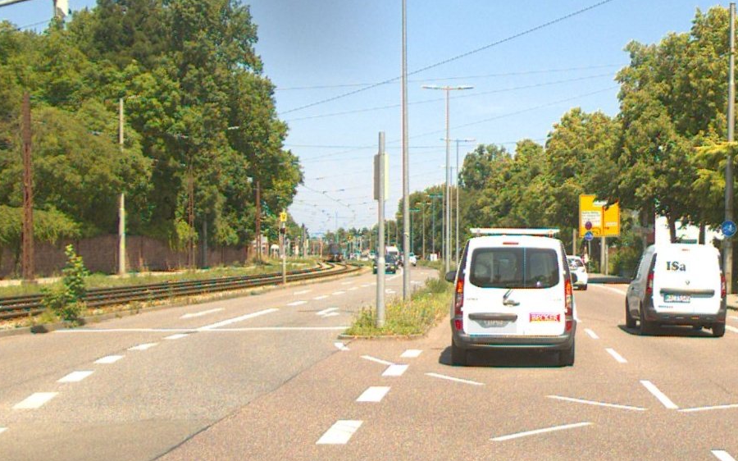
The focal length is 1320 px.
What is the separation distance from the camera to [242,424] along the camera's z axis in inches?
477

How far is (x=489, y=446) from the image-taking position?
10542 mm

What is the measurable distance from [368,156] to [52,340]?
21.5 feet

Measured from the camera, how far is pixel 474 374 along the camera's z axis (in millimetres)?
16955

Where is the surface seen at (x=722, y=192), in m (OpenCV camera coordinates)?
(14.12, -1.46, 51.96)

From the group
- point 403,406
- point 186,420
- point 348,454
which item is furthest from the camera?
point 403,406

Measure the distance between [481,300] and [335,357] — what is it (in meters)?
2.88

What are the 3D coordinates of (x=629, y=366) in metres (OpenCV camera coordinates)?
(3.61, 1.80, 18.17)

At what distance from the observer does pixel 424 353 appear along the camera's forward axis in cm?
2057

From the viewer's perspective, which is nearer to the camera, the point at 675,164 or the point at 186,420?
the point at 186,420

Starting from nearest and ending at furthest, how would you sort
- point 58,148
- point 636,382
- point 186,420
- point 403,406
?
point 186,420
point 403,406
point 636,382
point 58,148

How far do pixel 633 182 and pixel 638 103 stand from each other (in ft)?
15.6

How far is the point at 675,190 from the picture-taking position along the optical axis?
250ft

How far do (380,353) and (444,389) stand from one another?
17.1 feet

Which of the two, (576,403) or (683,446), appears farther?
(576,403)

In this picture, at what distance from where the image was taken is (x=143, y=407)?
13.6 m

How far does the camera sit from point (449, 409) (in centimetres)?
1318

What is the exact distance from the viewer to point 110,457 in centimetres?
1030

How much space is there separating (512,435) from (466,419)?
100 cm

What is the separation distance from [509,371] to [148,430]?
6629 millimetres

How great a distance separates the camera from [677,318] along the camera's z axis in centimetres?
2534

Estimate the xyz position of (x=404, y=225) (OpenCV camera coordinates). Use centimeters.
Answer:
(85, -10, 3199)

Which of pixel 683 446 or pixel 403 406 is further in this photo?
pixel 403 406
